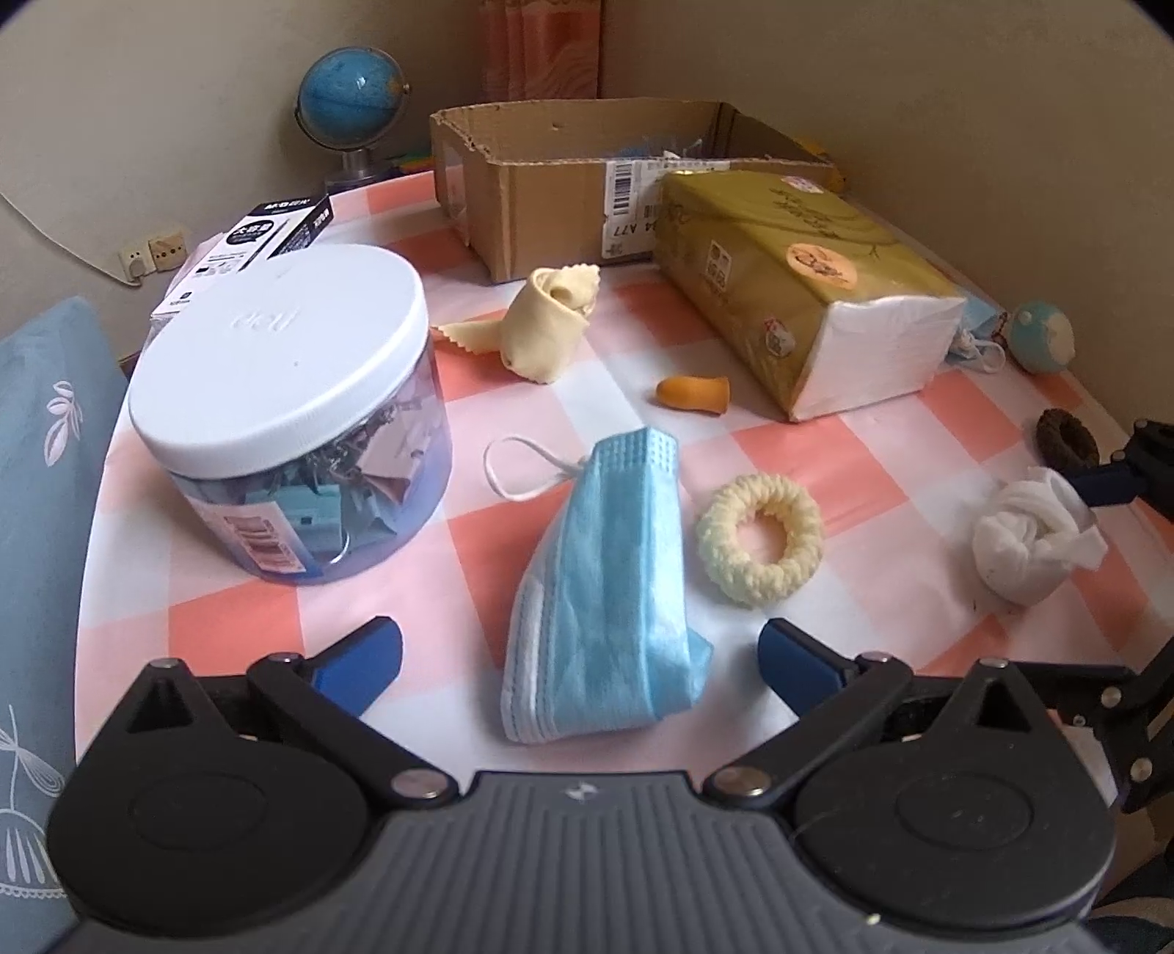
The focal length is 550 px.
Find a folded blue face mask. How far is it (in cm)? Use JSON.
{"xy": [610, 588], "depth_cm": 12.9}
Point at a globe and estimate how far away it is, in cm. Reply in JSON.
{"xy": [353, 100], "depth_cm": 72.2}
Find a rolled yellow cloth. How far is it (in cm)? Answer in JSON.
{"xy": [551, 323], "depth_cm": 20.1}
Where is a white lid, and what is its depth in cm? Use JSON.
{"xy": [294, 426], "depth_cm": 11.6}
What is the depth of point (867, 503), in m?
0.19
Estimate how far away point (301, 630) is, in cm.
15.3
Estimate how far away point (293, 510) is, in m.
0.14
